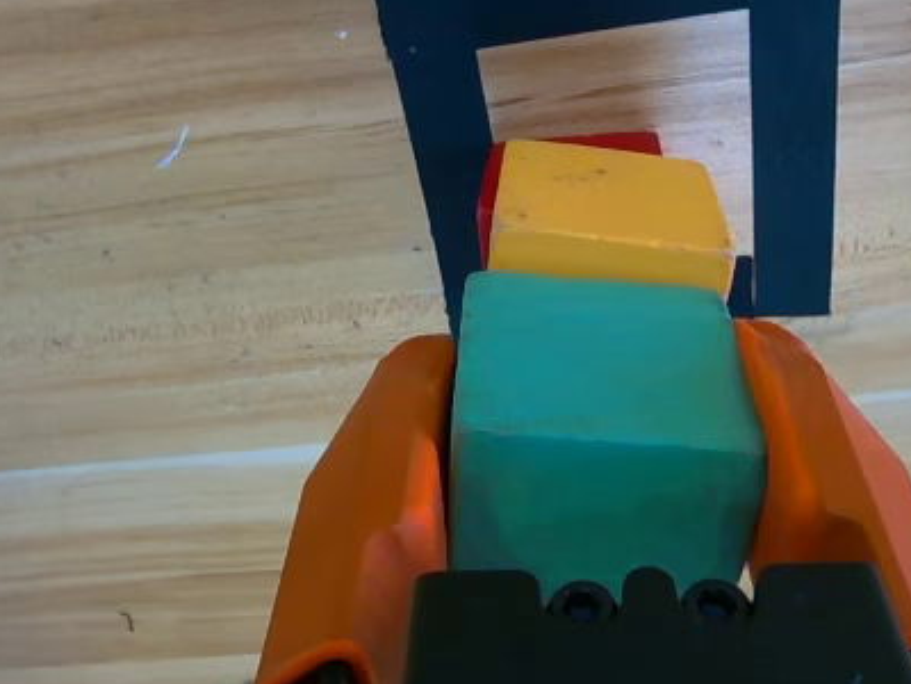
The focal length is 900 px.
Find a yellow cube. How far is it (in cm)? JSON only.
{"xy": [584, 213], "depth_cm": 14.5}
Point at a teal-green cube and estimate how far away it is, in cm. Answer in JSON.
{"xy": [604, 432], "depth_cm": 11.3}
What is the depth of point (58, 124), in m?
0.22
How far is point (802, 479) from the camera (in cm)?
10.5
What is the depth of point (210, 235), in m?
0.23
